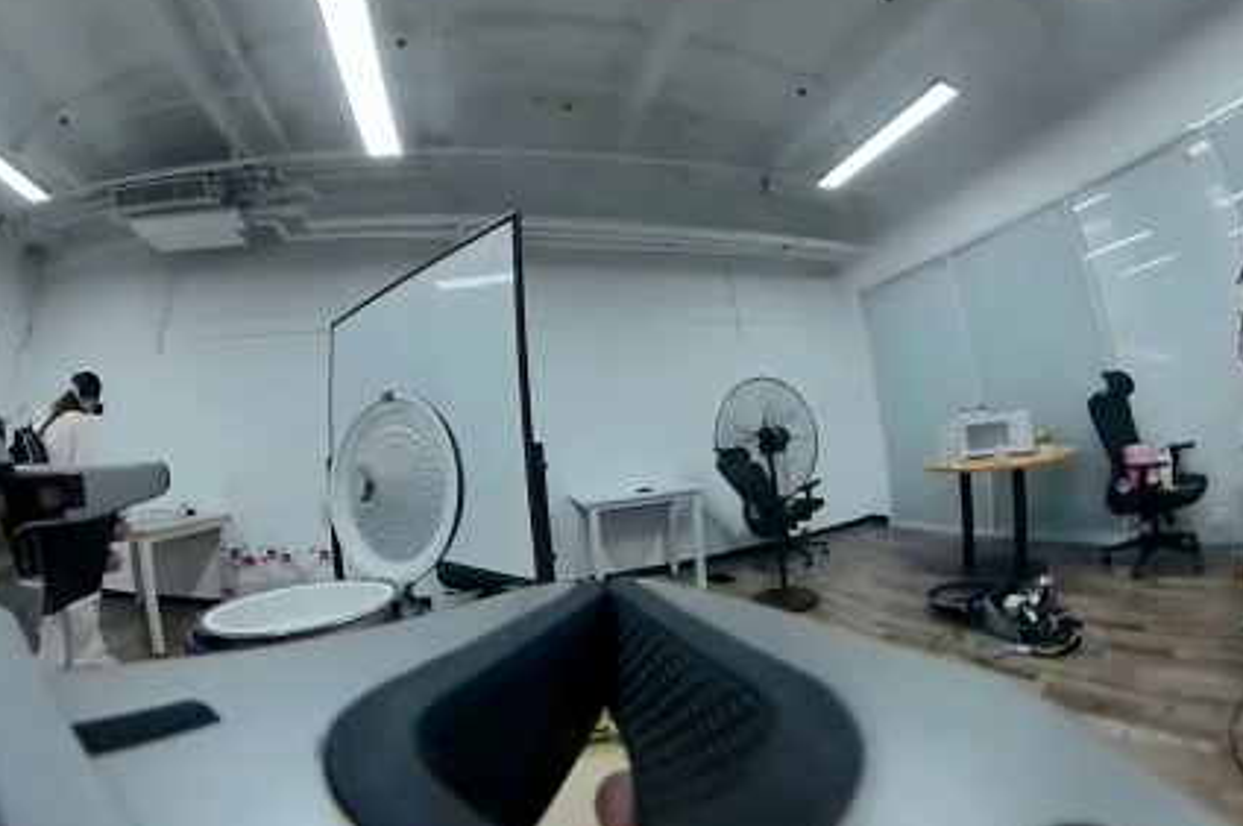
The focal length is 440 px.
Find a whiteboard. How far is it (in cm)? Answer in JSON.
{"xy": [441, 332], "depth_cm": 117.2}
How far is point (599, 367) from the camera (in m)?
3.483
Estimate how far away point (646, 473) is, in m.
3.388
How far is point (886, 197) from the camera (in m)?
3.638
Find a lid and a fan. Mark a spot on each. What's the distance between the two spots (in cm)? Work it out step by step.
Lid: at (397, 484), depth ≈ 55.6 cm
Fan: at (766, 417), depth ≈ 260.3 cm
Gap in the image plane ≈ 123.0 cm
Depth gap = 260.3 − 55.6 = 204.7 cm
Total distance = √(gap in the image plane² + depth gap²) = √(123.0² + 204.7²) = 238.8 cm
